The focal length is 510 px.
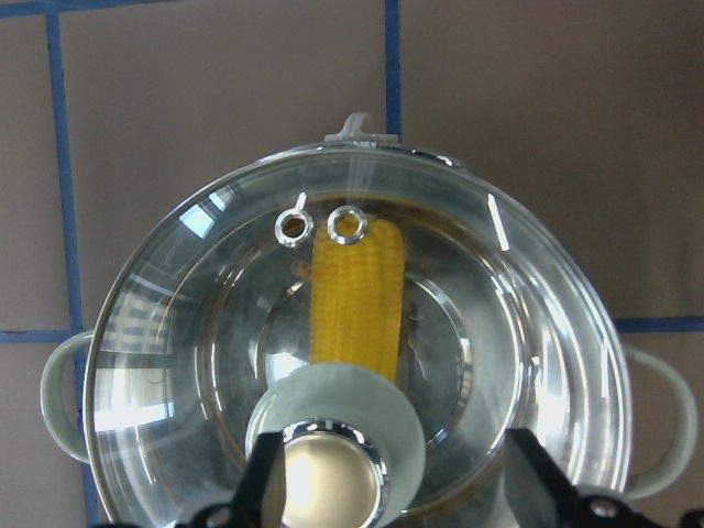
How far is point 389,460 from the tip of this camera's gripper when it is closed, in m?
0.04

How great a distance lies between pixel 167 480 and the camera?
0.868 ft

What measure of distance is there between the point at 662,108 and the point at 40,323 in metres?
0.49

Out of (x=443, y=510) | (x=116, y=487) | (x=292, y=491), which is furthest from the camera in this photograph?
(x=443, y=510)

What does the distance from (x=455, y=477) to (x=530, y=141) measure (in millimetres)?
229

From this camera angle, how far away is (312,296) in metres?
0.28

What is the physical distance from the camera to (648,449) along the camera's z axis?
0.37m

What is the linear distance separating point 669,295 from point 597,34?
0.618 ft

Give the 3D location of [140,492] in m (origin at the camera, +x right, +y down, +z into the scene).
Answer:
(-0.110, 0.116, 0.255)

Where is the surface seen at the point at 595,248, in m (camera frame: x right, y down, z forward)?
(0.168, -0.009, 0.360)

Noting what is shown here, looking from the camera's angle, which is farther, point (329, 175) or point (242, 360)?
point (242, 360)

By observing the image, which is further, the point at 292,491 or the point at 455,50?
the point at 455,50

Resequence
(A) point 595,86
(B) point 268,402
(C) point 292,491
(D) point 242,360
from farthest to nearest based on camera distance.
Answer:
(A) point 595,86
(D) point 242,360
(B) point 268,402
(C) point 292,491

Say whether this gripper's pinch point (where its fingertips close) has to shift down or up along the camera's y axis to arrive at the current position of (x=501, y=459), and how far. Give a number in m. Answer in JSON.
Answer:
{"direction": "down", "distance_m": 0.046}

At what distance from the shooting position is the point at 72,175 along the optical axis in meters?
0.39

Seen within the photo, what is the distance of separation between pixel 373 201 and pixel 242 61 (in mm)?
188

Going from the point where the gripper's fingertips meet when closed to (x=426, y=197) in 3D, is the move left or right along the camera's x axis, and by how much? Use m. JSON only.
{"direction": "right", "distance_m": 0.023}

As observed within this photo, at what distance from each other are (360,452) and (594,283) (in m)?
0.25

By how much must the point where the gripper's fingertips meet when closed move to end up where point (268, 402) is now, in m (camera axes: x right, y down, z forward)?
(-0.048, -0.002, 0.050)

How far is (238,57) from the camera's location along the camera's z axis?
1.224 feet

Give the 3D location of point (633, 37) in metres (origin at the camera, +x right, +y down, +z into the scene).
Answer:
(0.188, -0.153, 0.346)

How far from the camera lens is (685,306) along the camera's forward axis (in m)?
0.36

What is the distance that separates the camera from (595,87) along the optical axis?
13.83 inches

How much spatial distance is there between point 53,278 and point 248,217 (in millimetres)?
232

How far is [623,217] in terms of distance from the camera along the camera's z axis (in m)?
0.36

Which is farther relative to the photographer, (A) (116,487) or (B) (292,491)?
(A) (116,487)

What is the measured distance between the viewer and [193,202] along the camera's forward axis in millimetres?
249
